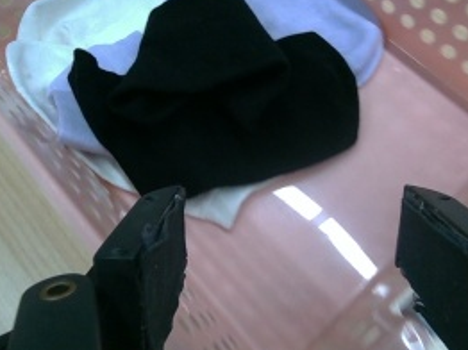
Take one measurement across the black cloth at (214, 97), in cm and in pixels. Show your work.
Actual size ≈ 13.5 cm
Edge pixels: (115, 156), (318, 37)
Apparent size = sqrt((318 - 115)^2 + (156 - 37)^2) = 235 px
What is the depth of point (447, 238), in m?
0.079
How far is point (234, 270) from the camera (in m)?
0.214
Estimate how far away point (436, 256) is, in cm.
8.3
